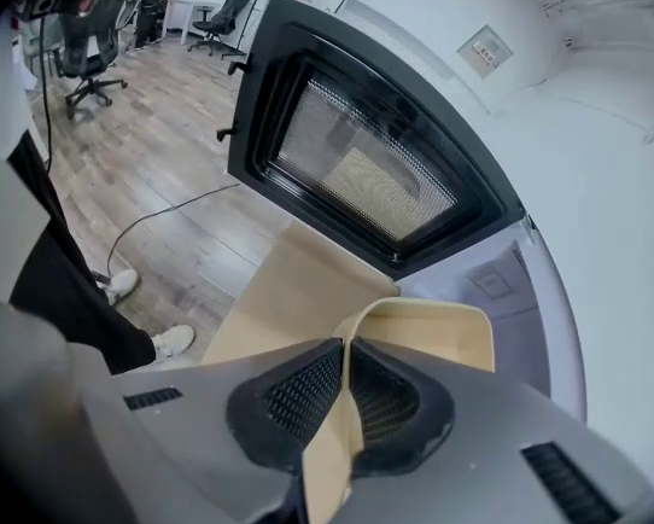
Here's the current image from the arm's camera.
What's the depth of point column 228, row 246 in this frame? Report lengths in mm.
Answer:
Point column 228, row 246 sits about 908 millimeters away.
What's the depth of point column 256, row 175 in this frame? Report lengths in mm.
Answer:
Point column 256, row 175 sits about 230 millimeters away.
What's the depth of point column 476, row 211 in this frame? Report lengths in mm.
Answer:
Point column 476, row 211 sits about 162 millimeters away.
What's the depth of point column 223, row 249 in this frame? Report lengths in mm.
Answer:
Point column 223, row 249 sits about 898 millimeters away.
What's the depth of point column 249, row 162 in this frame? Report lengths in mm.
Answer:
Point column 249, row 162 sits about 216 millimeters away.
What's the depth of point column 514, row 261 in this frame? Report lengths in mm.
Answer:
Point column 514, row 261 sits about 171 millimeters away.
